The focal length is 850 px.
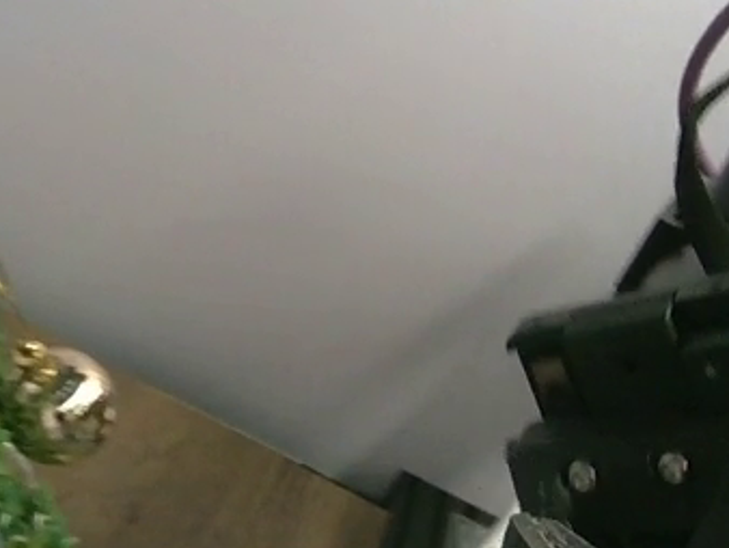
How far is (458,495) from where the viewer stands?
0.863 meters

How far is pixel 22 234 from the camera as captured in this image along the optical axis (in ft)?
2.823

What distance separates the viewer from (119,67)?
2.519 ft

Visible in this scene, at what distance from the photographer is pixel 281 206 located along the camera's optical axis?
30.90 inches

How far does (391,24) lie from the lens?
70.5cm

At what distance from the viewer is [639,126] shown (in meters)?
0.695

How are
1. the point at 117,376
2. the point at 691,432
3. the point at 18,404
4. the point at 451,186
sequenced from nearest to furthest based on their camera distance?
the point at 691,432 < the point at 18,404 < the point at 451,186 < the point at 117,376

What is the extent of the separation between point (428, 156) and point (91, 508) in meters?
0.406

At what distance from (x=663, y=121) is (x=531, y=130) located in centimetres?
9.8

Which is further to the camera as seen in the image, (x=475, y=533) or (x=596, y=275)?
(x=475, y=533)

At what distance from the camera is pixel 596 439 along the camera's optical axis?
218 mm

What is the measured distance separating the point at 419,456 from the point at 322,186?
288mm

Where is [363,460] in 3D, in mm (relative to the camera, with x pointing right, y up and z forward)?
(-3, -190, 871)

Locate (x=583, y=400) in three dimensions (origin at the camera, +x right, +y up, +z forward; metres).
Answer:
(0.057, -0.033, 0.231)

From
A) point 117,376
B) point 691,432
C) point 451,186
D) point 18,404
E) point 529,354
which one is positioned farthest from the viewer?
point 117,376

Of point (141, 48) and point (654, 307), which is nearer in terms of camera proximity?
point (654, 307)

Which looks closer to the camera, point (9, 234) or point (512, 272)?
point (512, 272)

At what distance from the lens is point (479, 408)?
0.820 metres

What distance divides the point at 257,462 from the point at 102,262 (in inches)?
10.31

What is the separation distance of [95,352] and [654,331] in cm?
77.5

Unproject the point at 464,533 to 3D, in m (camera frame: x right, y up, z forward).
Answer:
(0.093, -0.247, 0.823)

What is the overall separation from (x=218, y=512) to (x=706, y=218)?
0.542 meters

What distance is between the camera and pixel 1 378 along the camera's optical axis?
0.846 ft
